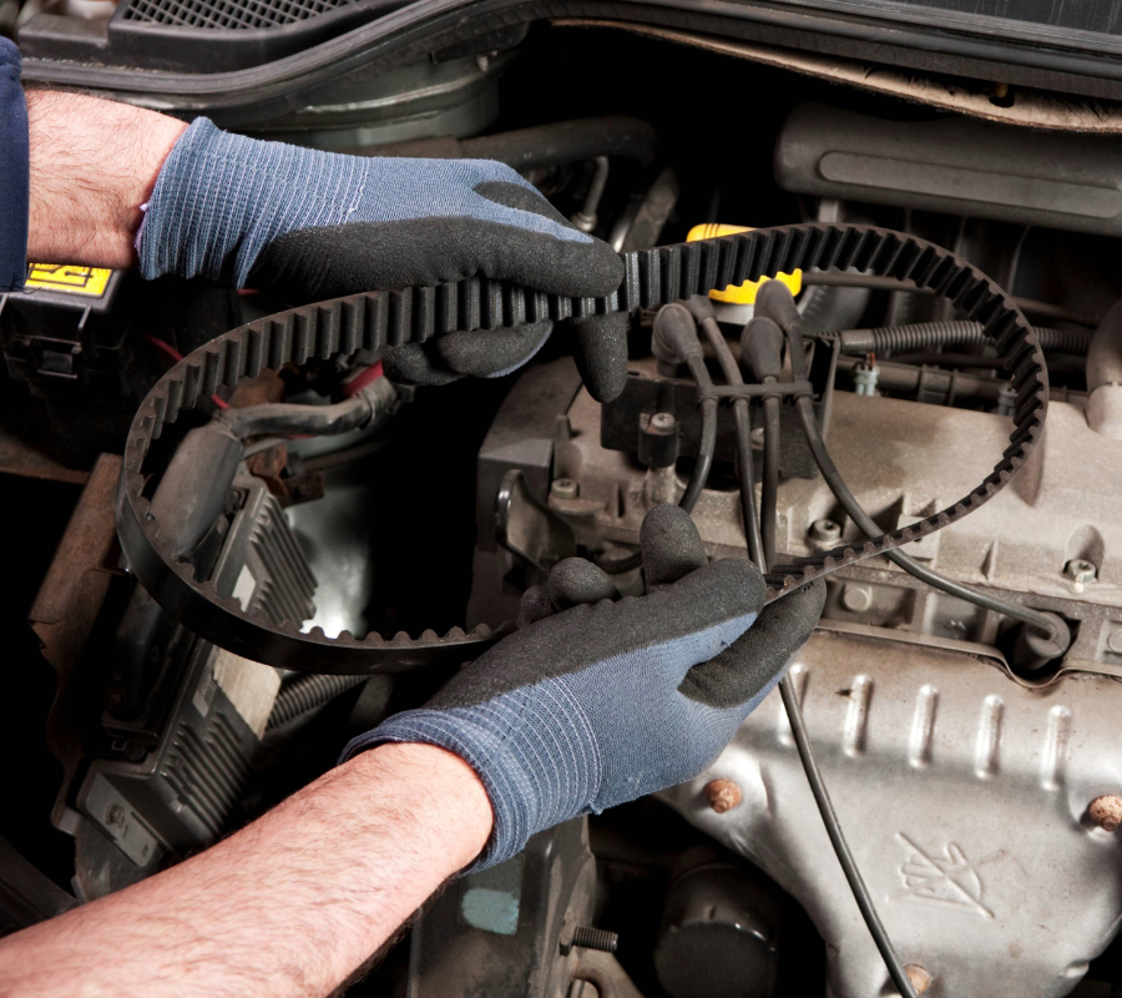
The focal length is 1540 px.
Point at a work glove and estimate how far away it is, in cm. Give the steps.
Location: (380, 242)
Opposite edges: (156, 186), (623, 321)
Size in pixels = √((623 − 156)² + (321 − 186)²) = 486 px
Real size ≈ 19.5 cm
Distance from the camera = focal length × real size / size in pixels = 1540 × 19.5 / 486 = 61.8 cm
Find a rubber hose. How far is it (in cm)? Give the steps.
Location: (949, 337)
Opposite edges: (839, 337), (1088, 337)
Size in pixels = 1088 − 839 = 249 px
Real size ≈ 12.0 cm
Distance from the camera = focal length × real size / size in pixels = 1540 × 12.0 / 249 = 74.2 cm
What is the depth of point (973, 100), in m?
0.66
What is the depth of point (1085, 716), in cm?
62.8
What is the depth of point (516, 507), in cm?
64.3
